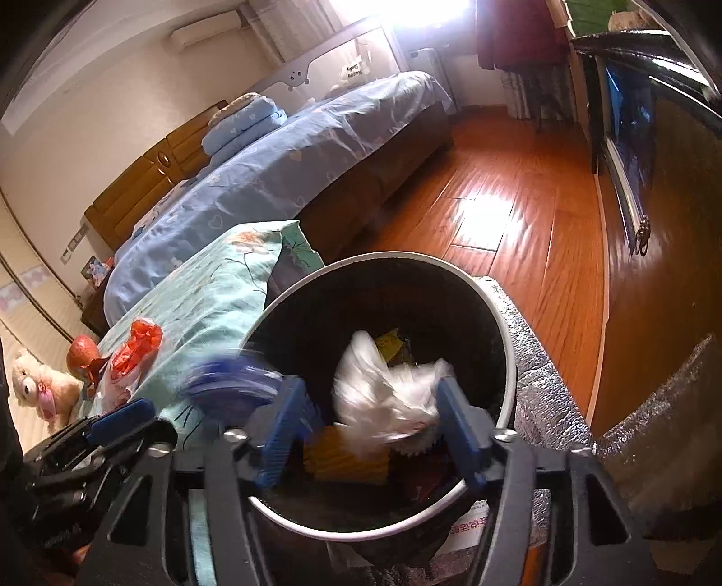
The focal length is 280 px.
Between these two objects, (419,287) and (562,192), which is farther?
(562,192)

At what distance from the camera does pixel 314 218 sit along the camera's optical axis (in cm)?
82.9

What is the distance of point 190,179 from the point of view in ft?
5.648

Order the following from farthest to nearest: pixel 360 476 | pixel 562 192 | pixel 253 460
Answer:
pixel 562 192 → pixel 360 476 → pixel 253 460

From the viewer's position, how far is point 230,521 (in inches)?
1.66

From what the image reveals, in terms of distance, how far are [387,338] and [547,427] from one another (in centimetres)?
25.1

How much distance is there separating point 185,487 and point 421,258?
0.195 meters

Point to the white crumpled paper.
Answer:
(384, 401)

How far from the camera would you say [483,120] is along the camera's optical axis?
1.593m

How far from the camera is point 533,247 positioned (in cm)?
74.4

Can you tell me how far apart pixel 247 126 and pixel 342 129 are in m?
0.987

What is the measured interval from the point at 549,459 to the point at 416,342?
0.182 metres

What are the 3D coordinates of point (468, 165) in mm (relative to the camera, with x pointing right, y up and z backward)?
(512, 731, -1201)

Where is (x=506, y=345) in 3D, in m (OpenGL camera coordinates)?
(0.073, -0.019, -0.132)

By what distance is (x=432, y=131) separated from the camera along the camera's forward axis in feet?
4.002

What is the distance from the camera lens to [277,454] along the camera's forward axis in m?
0.076

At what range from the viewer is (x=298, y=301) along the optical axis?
23.7 centimetres

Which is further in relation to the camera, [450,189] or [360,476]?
[450,189]
